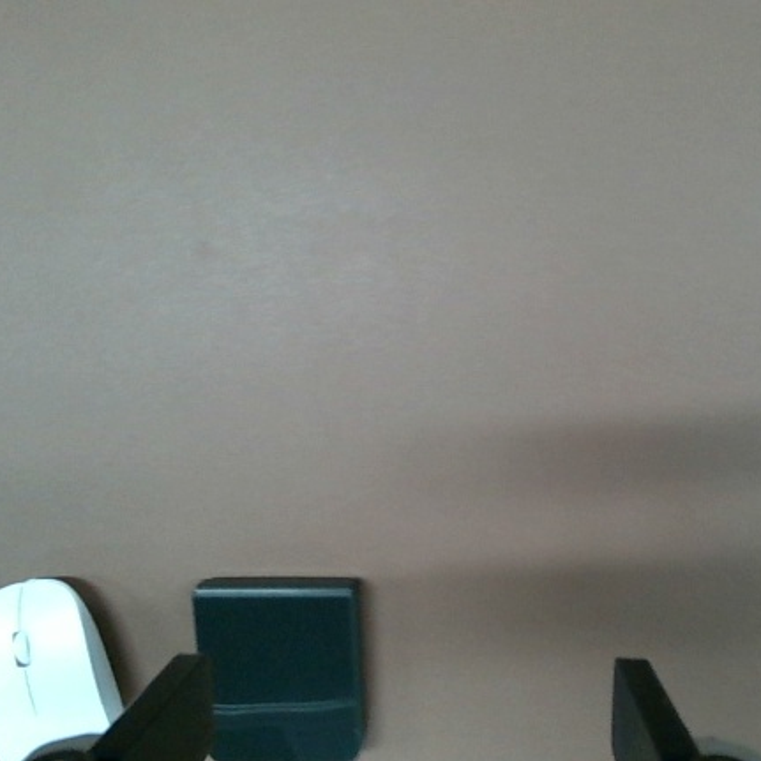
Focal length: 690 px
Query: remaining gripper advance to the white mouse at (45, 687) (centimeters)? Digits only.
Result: 12.6
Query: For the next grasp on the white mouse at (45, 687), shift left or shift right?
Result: left
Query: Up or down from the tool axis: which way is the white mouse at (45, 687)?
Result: down
